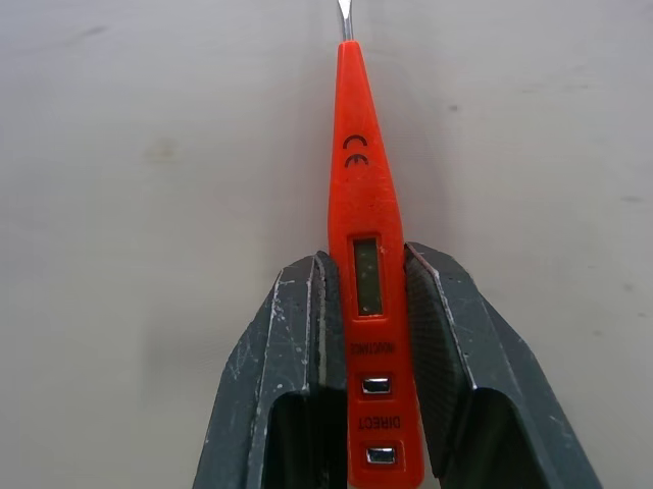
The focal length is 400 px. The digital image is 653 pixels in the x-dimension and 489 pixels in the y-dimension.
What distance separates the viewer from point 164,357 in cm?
10.2

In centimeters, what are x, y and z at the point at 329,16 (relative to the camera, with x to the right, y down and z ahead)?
(0.1, -6.5, 11.4)

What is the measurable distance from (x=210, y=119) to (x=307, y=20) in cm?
4.0

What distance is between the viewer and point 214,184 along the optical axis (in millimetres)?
108

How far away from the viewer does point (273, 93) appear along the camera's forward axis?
0.366 feet

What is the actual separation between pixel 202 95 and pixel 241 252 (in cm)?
4.6

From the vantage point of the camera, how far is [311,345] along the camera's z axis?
64 millimetres

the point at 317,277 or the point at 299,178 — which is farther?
the point at 299,178

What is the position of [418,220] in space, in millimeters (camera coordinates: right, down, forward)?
(24, -7, 105)

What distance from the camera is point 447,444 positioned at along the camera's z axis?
0.211 feet

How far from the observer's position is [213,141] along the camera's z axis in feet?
0.361

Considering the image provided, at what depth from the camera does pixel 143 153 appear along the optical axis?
4.33 inches

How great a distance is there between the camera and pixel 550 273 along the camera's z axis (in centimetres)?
10.1

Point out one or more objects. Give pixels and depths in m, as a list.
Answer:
- tester pen (364, 256): 0.091 m

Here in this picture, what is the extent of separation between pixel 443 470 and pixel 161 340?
2.85 inches

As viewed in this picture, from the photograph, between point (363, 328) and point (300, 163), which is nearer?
point (363, 328)

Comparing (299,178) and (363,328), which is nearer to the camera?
(363,328)

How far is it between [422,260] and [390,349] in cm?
2.1
